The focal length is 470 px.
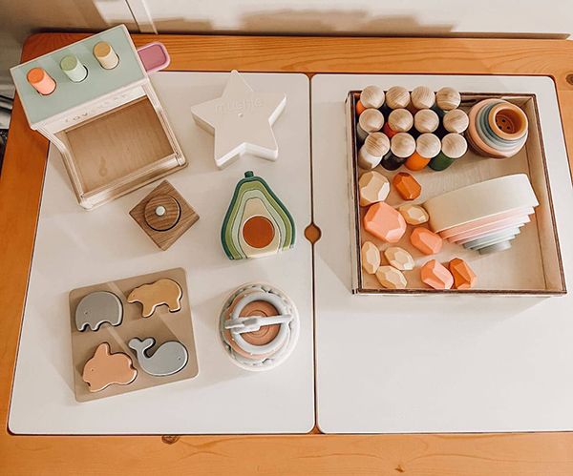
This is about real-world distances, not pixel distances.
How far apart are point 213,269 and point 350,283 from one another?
0.75ft

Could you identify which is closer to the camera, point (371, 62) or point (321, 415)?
point (321, 415)

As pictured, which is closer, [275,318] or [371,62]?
[275,318]

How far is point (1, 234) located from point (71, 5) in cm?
42

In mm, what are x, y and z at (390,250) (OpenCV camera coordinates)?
(168, 20, 764)

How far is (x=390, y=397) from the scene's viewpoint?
0.74m

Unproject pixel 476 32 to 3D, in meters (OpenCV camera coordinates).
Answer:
(0.37, -0.40, 0.91)

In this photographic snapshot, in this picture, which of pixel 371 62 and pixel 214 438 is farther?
pixel 371 62

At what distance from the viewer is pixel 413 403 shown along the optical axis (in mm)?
736

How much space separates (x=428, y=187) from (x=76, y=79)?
58cm

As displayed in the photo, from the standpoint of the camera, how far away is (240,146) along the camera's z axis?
78cm

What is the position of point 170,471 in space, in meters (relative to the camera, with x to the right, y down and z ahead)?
(-0.18, 0.36, 0.71)

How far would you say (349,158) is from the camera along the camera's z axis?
825 mm

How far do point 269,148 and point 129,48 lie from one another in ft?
0.85

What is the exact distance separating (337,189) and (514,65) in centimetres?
42

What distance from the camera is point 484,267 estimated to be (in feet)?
2.56

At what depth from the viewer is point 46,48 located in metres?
0.88

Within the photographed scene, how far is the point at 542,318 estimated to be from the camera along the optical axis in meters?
0.78

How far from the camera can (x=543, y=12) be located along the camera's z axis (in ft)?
2.83

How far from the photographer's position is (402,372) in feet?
2.45

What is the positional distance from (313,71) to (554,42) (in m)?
0.47
